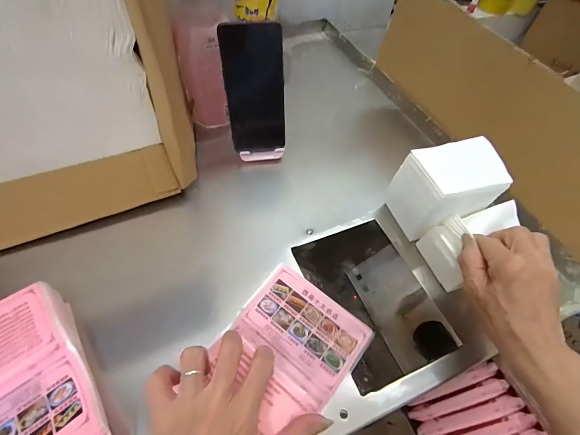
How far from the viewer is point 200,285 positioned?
2.611 ft

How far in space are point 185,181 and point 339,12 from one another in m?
0.572

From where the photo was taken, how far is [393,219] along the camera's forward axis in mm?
410

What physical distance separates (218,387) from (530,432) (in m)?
0.318

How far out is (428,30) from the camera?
46.0 centimetres

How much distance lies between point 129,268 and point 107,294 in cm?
6.9

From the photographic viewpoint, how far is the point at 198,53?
40.3cm

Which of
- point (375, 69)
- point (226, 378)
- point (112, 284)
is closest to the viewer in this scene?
point (226, 378)

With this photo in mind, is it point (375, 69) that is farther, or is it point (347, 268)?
point (375, 69)

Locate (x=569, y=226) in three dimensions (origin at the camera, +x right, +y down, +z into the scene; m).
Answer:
(0.328, 0.010, 0.354)

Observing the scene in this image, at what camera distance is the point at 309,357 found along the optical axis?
30.2 centimetres

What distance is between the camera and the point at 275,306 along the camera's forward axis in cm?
32.7

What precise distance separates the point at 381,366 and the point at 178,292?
52.6cm

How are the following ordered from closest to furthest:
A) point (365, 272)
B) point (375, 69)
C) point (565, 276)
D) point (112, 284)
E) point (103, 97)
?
point (565, 276) → point (365, 272) → point (375, 69) → point (112, 284) → point (103, 97)

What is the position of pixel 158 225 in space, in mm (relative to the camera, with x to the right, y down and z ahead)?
(-307, 18, 706)

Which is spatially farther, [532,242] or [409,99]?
[409,99]

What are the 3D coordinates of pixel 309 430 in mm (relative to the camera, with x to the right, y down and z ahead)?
(15, 164, 233)

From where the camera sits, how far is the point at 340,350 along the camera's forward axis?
0.305m

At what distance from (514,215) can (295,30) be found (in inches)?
23.96

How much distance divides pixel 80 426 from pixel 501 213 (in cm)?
46.2

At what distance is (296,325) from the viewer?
31.8 centimetres

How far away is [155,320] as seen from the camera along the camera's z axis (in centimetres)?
73.4

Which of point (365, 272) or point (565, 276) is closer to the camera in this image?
point (565, 276)
